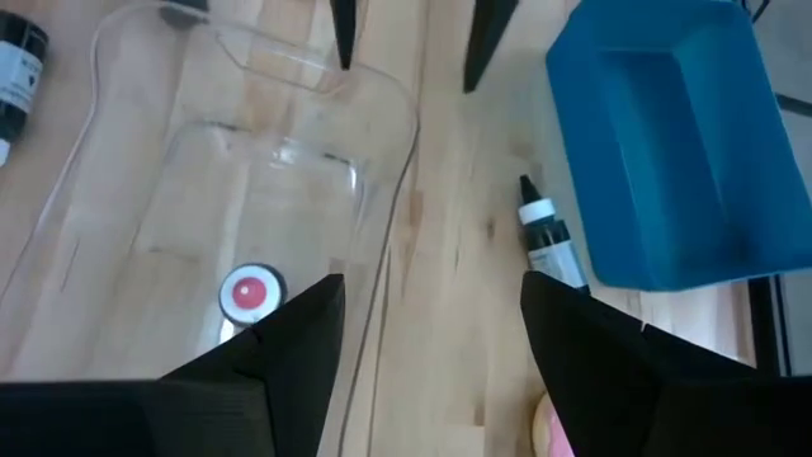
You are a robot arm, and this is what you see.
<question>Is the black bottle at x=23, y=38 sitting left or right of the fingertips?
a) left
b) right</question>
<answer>a)</answer>
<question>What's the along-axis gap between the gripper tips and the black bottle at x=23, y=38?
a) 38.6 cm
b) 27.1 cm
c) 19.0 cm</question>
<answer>c)</answer>
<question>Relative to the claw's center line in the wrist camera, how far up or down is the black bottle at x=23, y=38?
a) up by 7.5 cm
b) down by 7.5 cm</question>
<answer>a)</answer>
